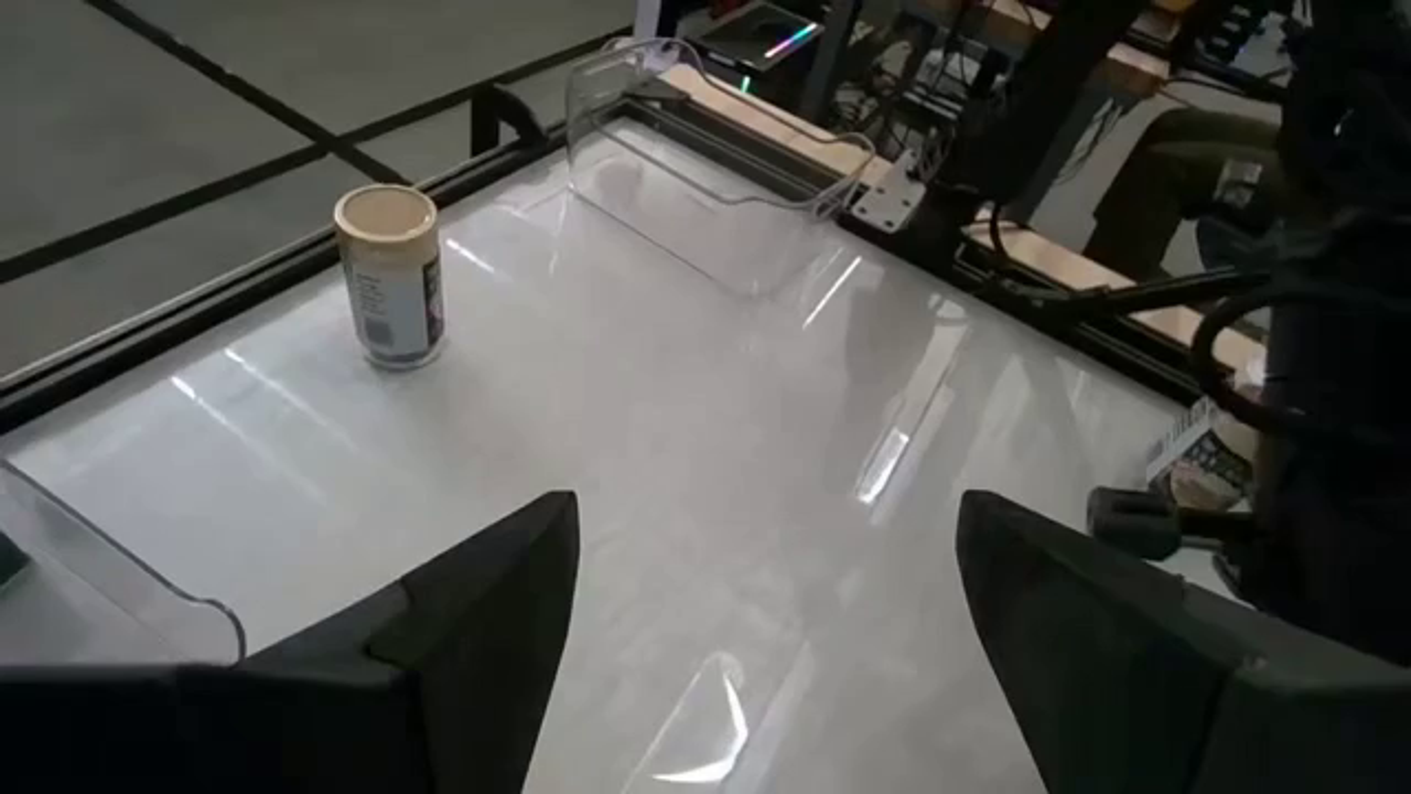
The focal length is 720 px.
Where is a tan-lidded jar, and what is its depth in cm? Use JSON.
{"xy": [384, 212], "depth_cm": 45.2}
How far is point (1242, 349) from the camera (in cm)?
74.1
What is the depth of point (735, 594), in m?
0.44
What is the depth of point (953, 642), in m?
0.45
